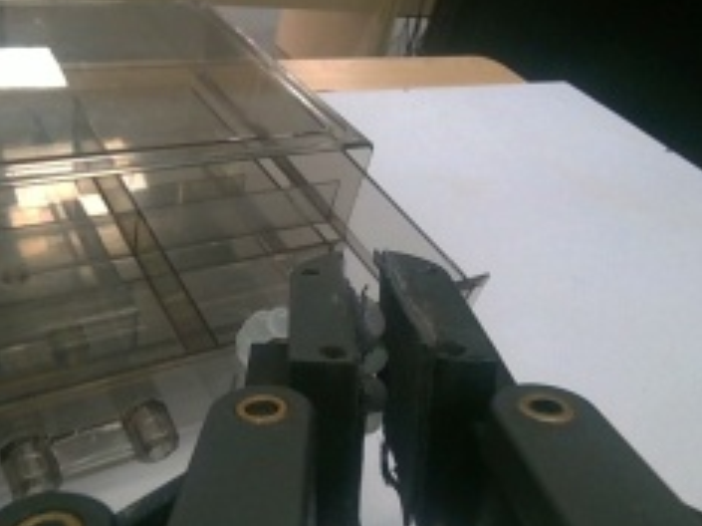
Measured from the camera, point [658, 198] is 50.1 centimetres away.
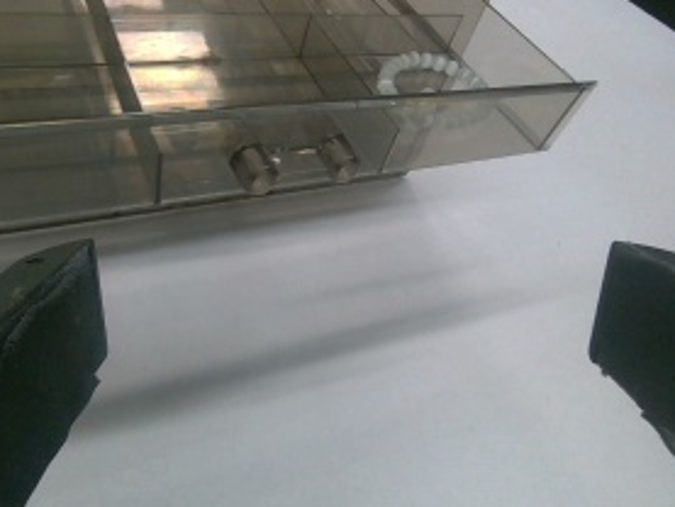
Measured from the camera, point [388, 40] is 21.8 centimetres away.
